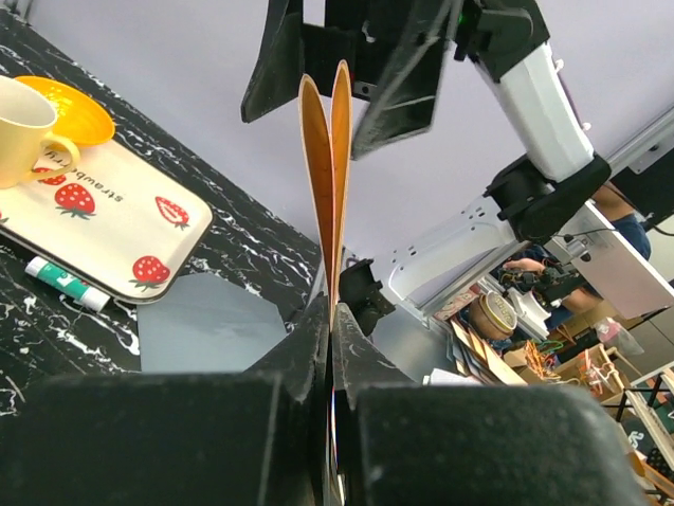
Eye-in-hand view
What depth would a depth sensor at the camera report for the cup near x=24, y=131 in millimeters? Leave out the unit. 418
what is distance of pixel x=518, y=110 to the camera
Measure in millimeters. Leave out the unit. 421
Pick the nearer of pixel x=214, y=234 and pixel x=92, y=227. pixel x=92, y=227
camera to pixel x=265, y=176 distance pls
Measure in millimeters. Leave out the unit. 882
Which is closer to the camera if you compare pixel x=108, y=179 and pixel x=235, y=122? pixel x=108, y=179
Tell me the distance from the viewpoint to pixel x=475, y=288. Measure in millimeters. Leave out the unit. 992
distance pixel x=92, y=227 and pixel x=235, y=122
Measure in millimeters. Leave out the unit. 403
